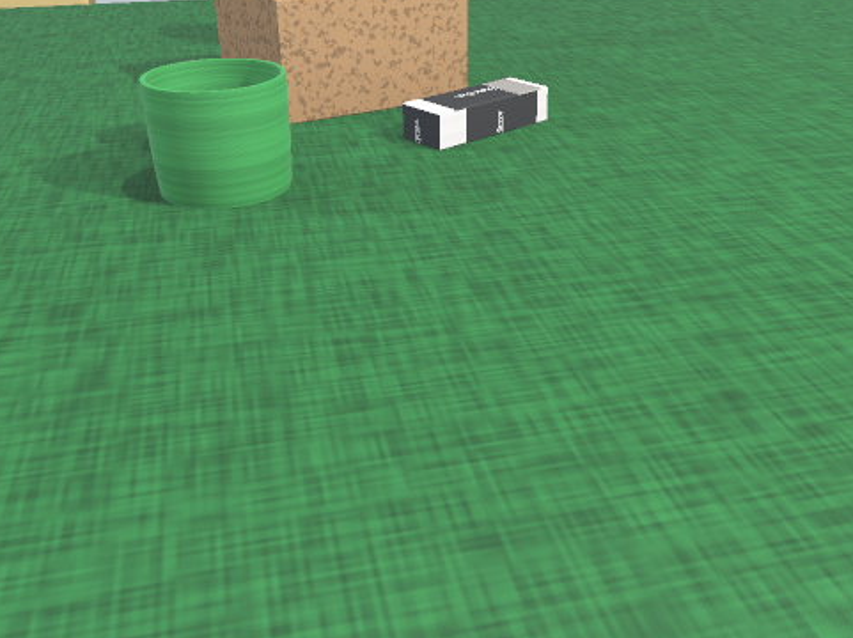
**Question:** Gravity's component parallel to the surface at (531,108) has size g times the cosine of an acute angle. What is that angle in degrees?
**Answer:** 0 degrees

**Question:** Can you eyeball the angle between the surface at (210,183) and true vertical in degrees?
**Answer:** 4 degrees

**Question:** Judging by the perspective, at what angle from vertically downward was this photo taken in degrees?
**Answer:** 62 degrees

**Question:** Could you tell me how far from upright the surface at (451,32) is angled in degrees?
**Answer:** 0 degrees

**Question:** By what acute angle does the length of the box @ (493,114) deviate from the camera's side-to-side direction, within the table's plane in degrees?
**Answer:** 40 degrees

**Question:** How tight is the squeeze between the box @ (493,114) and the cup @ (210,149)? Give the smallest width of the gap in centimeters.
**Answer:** 8 cm

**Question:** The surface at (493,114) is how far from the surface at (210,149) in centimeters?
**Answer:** 16 cm

